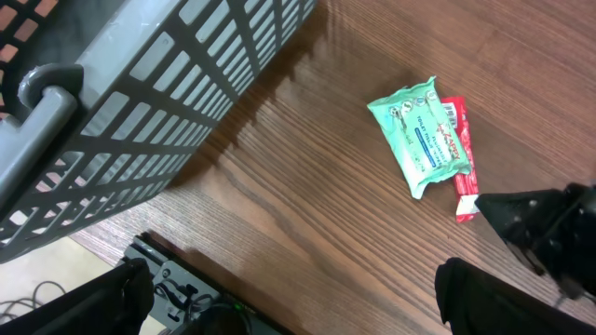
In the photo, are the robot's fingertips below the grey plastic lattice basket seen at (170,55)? Yes.
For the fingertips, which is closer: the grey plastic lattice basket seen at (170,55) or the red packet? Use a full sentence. Of the grey plastic lattice basket and the red packet, the one closer to the gripper's fingertips is the grey plastic lattice basket.
